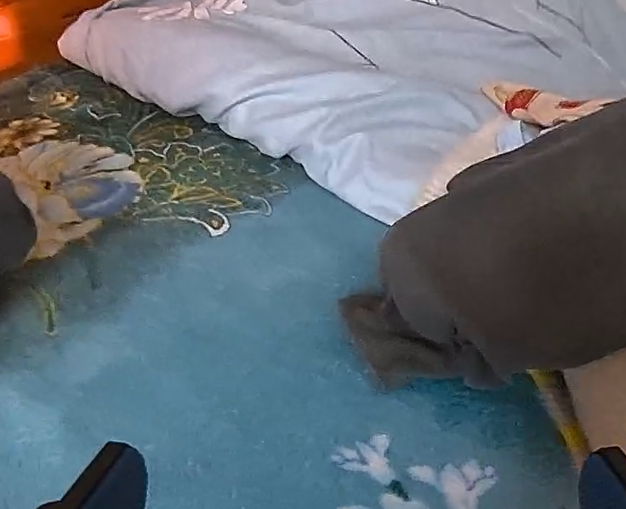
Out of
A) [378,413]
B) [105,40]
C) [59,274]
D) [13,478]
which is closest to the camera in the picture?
[13,478]

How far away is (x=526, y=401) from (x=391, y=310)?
108mm

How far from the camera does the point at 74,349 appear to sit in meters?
0.307

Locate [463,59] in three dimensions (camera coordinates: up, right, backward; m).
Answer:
(0.245, 0.181, -0.601)

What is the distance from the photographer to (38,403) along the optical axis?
0.886ft

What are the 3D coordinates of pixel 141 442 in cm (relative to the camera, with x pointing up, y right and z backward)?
(-10.0, -9.5, -26.2)

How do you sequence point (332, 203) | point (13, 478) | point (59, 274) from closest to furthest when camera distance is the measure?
1. point (13, 478)
2. point (59, 274)
3. point (332, 203)

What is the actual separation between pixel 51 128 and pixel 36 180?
0.370 feet

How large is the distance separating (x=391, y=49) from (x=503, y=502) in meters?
0.528

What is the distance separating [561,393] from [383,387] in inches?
4.65

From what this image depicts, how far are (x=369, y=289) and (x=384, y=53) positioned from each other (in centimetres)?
35.1

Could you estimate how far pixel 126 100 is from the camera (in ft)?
2.001

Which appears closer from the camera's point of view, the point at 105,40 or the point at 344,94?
the point at 344,94

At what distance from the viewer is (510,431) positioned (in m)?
0.291

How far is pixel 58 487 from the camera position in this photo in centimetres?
23.0

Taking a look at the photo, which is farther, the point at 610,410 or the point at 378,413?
the point at 378,413

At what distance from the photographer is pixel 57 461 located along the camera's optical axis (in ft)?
0.795

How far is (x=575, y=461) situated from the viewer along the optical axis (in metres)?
0.269

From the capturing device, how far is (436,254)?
1.071 ft

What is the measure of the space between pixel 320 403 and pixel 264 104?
0.324m

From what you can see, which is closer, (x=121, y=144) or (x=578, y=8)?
(x=121, y=144)

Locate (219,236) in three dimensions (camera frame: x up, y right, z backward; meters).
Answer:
(0.015, -0.075, -0.419)

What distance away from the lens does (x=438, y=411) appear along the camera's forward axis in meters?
0.302
